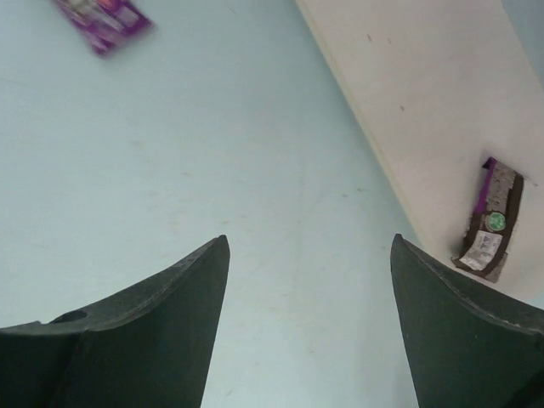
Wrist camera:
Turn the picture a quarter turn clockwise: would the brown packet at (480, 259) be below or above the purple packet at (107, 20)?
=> Below
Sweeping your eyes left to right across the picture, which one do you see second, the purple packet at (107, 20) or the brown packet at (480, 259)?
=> The brown packet
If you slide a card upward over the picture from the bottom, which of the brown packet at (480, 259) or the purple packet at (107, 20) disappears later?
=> The purple packet
